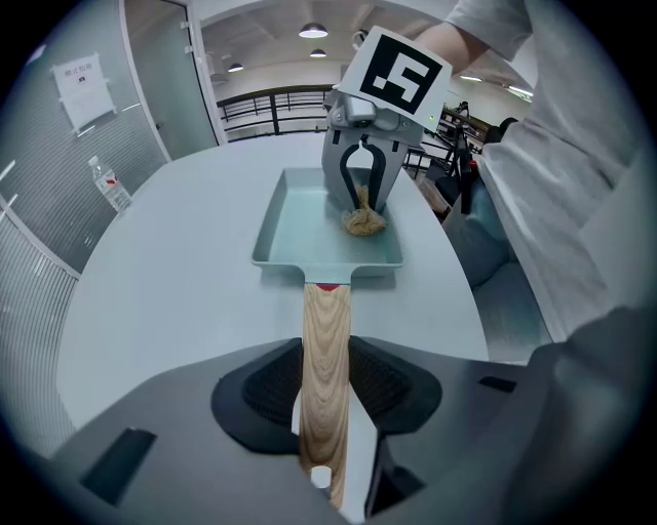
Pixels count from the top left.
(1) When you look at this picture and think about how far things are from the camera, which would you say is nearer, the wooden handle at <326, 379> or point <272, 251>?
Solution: wooden handle at <326, 379>
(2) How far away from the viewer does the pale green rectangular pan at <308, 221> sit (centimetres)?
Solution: 21.6
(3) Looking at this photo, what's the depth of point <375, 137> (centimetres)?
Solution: 13.0
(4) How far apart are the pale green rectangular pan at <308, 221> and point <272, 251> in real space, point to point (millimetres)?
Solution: 68
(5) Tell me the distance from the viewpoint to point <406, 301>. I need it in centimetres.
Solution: 15.8
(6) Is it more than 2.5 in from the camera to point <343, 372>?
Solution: yes
